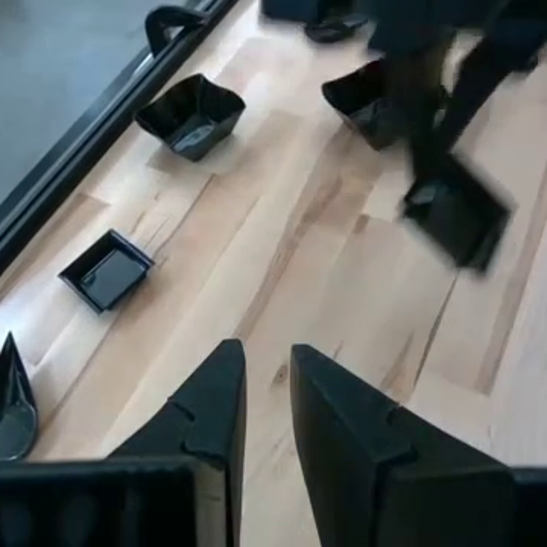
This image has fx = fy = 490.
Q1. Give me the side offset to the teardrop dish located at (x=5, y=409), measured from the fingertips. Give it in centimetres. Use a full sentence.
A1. The side-to-side move that centers the gripper on the teardrop dish located at (x=5, y=409) is 17.6 centimetres to the left.

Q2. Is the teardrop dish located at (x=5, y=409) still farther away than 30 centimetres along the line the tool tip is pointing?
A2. Nope

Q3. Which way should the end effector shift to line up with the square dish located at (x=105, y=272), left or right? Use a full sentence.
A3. To bring the tool in line with the square dish located at (x=105, y=272), nudge it left.

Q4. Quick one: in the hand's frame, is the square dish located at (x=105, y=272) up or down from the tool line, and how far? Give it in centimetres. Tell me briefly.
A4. You'd move 8.5 centimetres down.

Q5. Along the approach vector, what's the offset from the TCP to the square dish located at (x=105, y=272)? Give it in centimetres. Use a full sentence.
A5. The gripper's remaining advance to be level with the square dish located at (x=105, y=272) is 30.4 centimetres.

